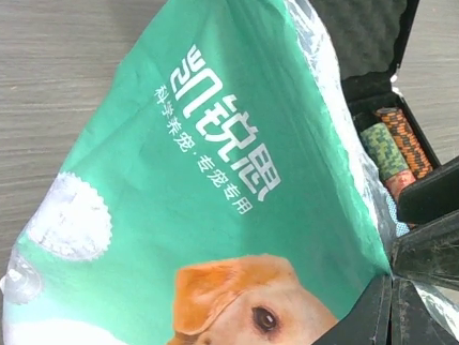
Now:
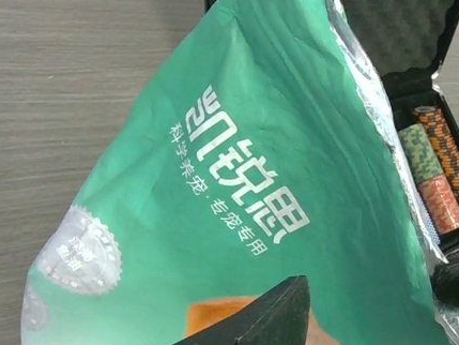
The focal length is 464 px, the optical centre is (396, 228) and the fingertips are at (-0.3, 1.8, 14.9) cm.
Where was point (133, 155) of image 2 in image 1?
[119, 120]
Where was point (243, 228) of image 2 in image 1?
[229, 186]
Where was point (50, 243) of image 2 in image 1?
[40, 211]
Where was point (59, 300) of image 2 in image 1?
[51, 268]
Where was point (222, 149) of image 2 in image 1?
[208, 105]
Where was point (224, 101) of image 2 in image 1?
[208, 58]
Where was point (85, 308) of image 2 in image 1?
[76, 276]
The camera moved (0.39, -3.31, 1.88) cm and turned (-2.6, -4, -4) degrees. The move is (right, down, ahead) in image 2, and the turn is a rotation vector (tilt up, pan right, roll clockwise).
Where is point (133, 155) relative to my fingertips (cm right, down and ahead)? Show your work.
Match in image 1: (119, 120)
Lens distortion: small
With the camera's turn undone = (119, 120) rotated by (2.6, 4, 4) degrees = (167, 84)
Shift in y = 84 − 155 = -71 px
Pixels from centre = 84 − 228 = -144 px
Depth = (focal length × move down − pixels from centre × move ahead) ÷ shift = (464 × (-3.31) − (-144) × 1.88) ÷ (-71) = (-1535.84 − (-270.72)) ÷ (-71) = -1265.12 ÷ (-71) = 17.8 cm
Right of the camera ≈ -10.2 cm
Down from the camera ≈ -2.8 cm
From the fingertips = (right, down, depth) − fingertips = (-10.2, -2.8, 17.8) − (-0.3, 1.8, 14.9) = (-9.9, -4.6, 2.9) cm
Between the fingers? no
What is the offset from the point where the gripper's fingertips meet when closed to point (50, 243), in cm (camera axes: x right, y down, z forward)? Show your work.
Match in image 1: (40, 211)
Lens distortion: small
With the camera's turn undone = (40, 211) rotated by (2.6, 4, 4) degrees = (90, 169)
Shift in y = 169 − 243 = -74 px
Pixels from centre = 169 − 228 = -59 px
Depth = (focal length × move down − pixels from centre × move ahead) ÷ shift = (464 × (-3.31) − (-59) × 1.88) ÷ (-74) = (-1535.84 − (-110.92)) ÷ (-74) = -1424.92 ÷ (-74) = 19.3 cm
Right of the camera ≈ -14.6 cm
Down from the camera ≈ 0.7 cm
From the fingertips = (right, down, depth) − fingertips = (-14.6, 0.7, 19.3) − (-0.3, 1.8, 14.9) = (-14.3, -1.1, 4.4) cm
Between the fingers? no
